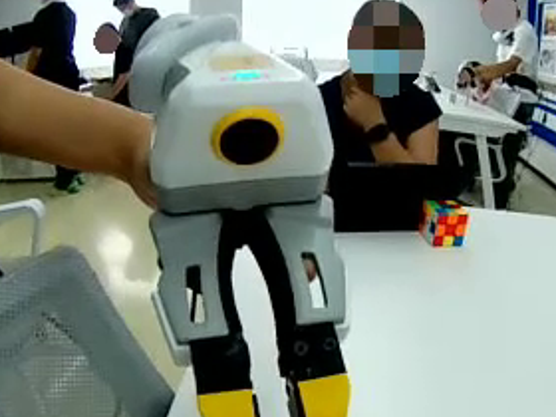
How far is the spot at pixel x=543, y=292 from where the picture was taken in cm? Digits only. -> 49.1
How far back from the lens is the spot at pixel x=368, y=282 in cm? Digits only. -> 51.7
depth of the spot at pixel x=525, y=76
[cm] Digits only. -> 229.4
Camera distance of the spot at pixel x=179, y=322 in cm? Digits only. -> 15.9
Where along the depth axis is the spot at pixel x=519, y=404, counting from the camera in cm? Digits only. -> 31.5
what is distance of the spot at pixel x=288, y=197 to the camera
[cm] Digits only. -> 18.9
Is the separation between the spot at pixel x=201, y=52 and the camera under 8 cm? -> No.
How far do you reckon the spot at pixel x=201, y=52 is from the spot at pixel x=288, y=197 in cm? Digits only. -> 7.5
